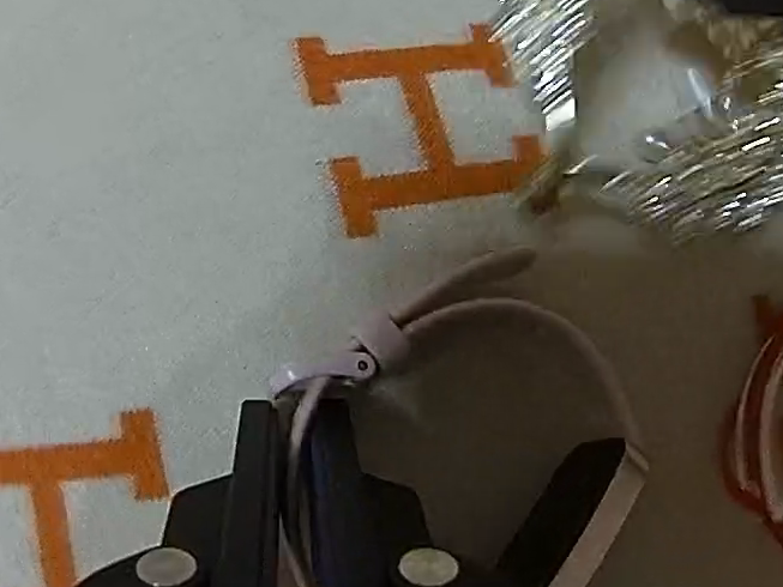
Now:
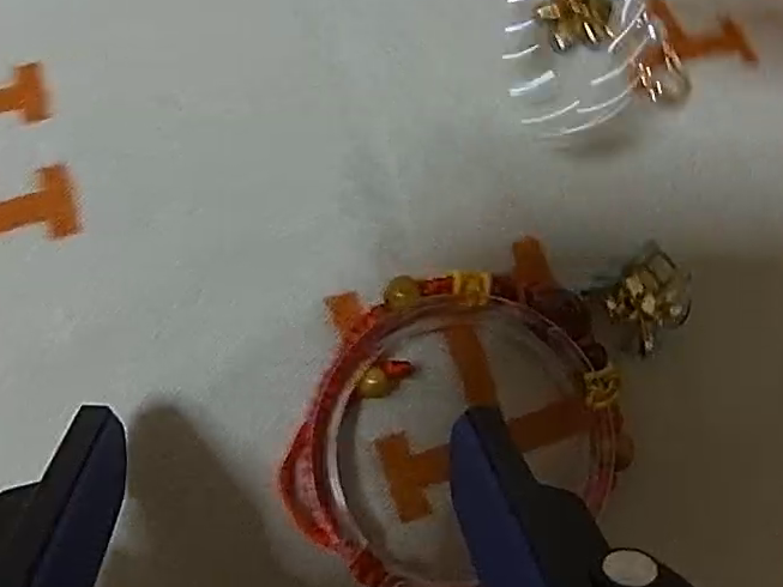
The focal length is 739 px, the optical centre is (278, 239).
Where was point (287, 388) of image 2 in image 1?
[724, 372]
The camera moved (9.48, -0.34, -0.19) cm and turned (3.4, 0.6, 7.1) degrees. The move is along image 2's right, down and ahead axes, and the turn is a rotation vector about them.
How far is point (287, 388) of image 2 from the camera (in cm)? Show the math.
Same point in image 1: (724, 372)
Lens distortion: too large to triangulate
Depth ≈ 13.5 cm
